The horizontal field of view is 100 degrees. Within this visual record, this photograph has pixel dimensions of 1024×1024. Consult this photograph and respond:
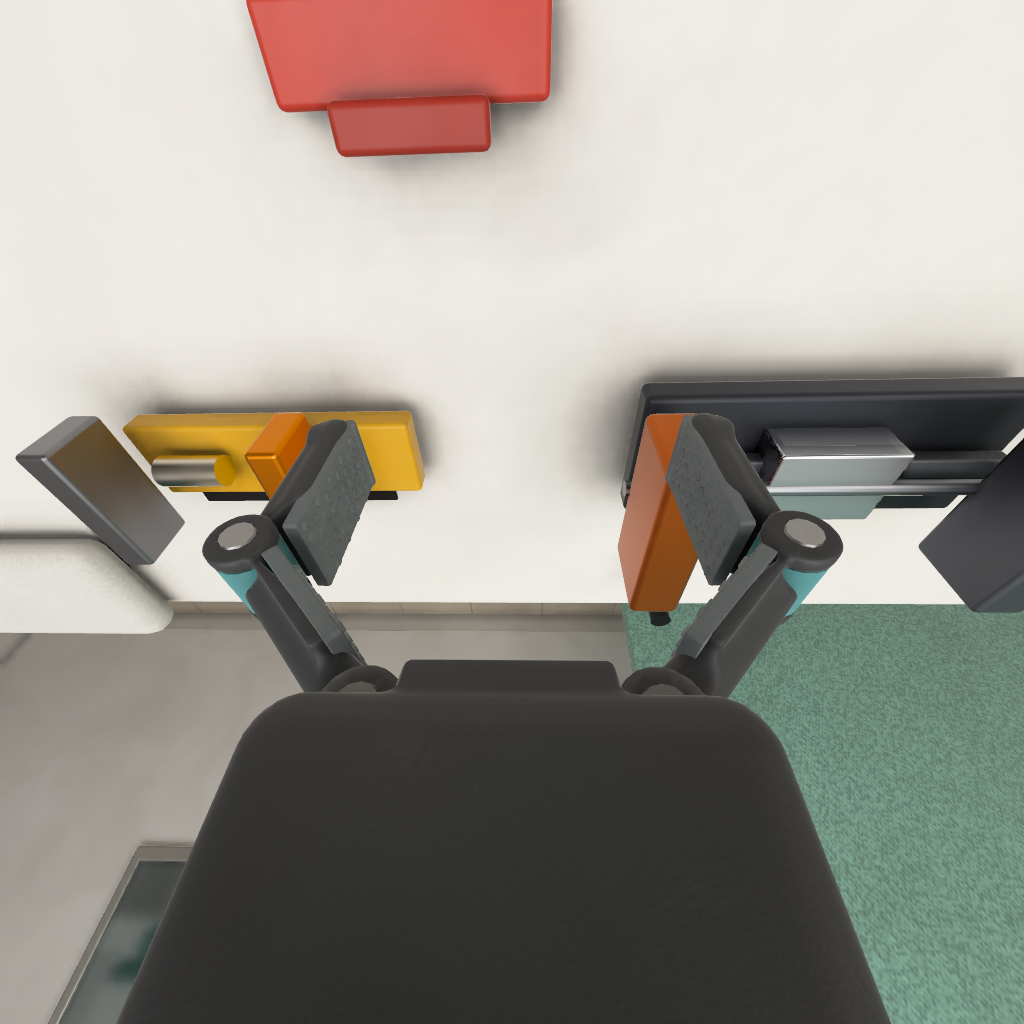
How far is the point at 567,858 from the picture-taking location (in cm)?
4.3

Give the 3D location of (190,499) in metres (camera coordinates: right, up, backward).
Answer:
(-0.260, 0.010, -0.344)

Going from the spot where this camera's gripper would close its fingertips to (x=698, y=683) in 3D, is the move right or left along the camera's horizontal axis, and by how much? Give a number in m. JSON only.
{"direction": "right", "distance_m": 0.032}

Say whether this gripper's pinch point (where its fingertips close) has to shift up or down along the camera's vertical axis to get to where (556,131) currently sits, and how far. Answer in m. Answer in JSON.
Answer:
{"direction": "up", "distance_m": 0.142}

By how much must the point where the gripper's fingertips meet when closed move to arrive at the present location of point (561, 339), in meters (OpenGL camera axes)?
(0.027, 0.079, -0.110)

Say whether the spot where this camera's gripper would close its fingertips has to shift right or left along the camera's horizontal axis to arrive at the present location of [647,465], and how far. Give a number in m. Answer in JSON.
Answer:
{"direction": "right", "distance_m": 0.065}

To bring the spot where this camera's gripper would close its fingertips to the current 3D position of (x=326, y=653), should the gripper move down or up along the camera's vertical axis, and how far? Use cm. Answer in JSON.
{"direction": "down", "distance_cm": 4.6}

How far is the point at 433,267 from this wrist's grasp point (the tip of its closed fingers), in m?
0.142

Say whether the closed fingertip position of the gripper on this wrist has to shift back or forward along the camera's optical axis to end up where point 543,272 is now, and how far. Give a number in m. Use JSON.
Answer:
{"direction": "forward", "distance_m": 0.085}

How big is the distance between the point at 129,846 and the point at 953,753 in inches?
88.04

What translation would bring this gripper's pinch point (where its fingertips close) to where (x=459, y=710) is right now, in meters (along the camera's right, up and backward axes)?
(-0.009, -0.046, 0.080)

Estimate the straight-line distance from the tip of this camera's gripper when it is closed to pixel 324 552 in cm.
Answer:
6.4

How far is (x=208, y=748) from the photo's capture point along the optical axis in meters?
1.494

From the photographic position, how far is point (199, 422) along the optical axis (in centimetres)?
26.5

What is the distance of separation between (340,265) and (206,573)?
0.343 metres

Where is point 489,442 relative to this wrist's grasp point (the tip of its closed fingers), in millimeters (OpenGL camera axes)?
(-18, 28, -162)

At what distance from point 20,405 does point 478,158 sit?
0.339 metres

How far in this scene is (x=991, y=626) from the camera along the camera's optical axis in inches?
45.58

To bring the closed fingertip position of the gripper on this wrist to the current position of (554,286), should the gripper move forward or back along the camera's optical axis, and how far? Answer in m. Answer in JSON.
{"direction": "forward", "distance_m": 0.090}

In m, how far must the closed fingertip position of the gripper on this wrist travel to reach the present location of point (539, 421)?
0.155
